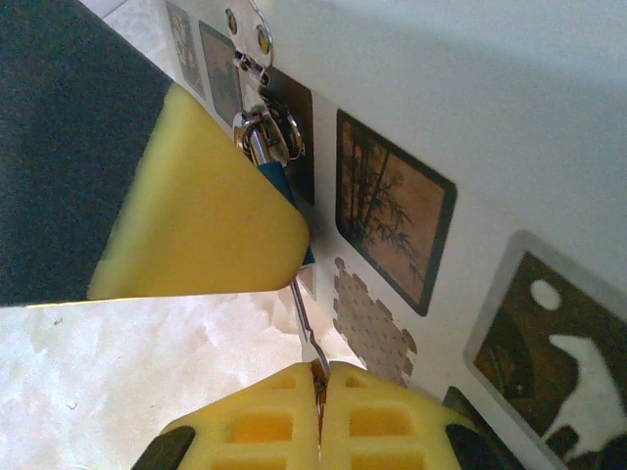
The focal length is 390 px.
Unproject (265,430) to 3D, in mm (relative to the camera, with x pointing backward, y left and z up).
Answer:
(-73, 9, -36)

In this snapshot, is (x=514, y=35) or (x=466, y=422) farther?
(x=466, y=422)

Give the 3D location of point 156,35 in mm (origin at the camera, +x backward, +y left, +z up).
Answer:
(-435, 179, 232)

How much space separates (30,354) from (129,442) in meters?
0.094

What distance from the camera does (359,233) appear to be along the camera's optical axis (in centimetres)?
7.6

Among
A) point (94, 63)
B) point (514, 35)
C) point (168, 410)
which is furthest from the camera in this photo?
point (168, 410)

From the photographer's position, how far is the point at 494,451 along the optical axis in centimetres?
5.8

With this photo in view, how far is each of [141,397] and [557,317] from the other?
0.193 m

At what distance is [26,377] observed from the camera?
211 millimetres

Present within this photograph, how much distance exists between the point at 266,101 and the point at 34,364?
0.217 meters

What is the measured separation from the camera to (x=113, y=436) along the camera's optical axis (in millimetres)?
177

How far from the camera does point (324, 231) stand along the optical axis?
3.61 inches

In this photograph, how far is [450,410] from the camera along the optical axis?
0.069 meters

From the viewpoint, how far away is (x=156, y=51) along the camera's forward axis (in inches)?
16.14

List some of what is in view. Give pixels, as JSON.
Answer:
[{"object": "key", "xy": [304, 322]}]

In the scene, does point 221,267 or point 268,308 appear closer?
point 221,267

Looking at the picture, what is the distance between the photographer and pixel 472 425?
6.5cm

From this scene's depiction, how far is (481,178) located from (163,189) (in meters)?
0.045
